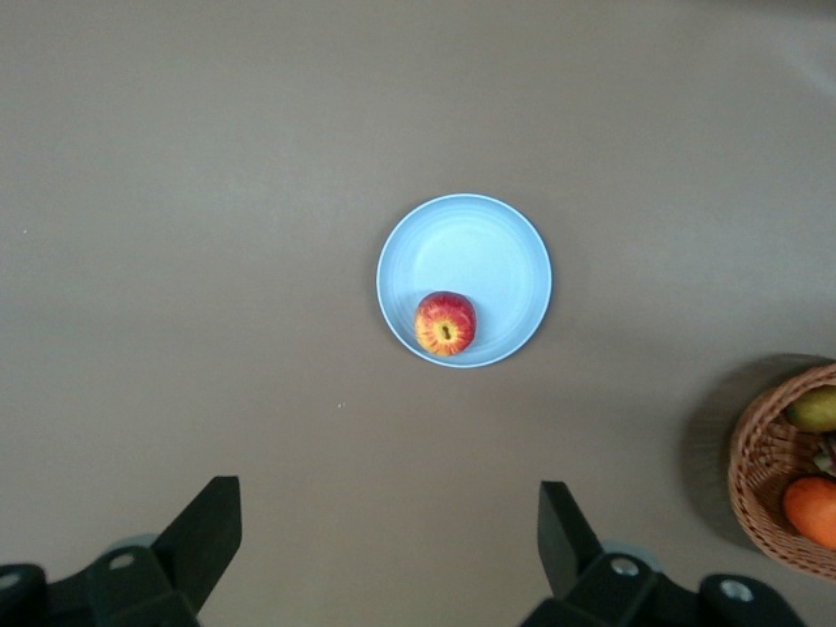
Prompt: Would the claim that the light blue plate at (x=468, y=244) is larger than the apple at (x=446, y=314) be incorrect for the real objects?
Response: no

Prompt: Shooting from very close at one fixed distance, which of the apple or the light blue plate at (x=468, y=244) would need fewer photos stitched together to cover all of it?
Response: the apple

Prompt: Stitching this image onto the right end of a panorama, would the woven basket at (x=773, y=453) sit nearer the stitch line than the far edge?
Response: no

